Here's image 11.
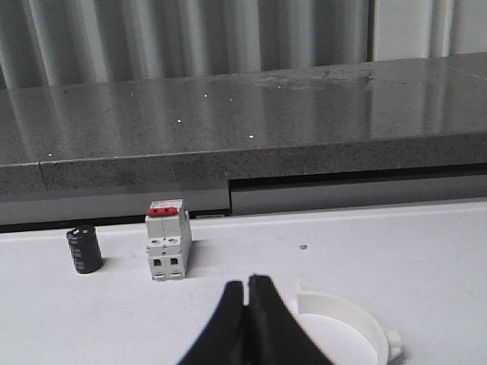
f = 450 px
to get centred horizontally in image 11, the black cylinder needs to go right.
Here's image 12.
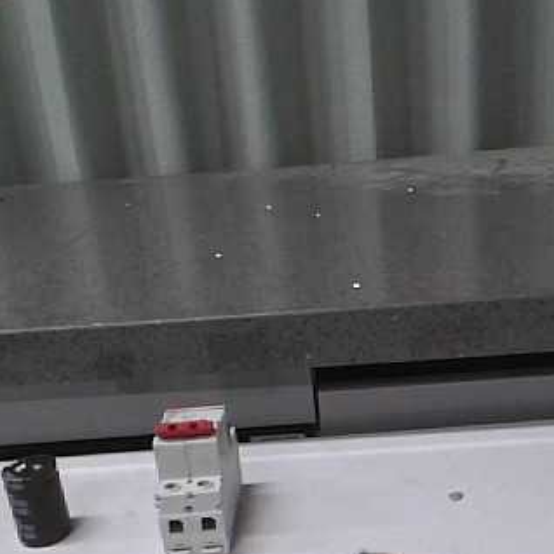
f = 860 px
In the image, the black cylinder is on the left.
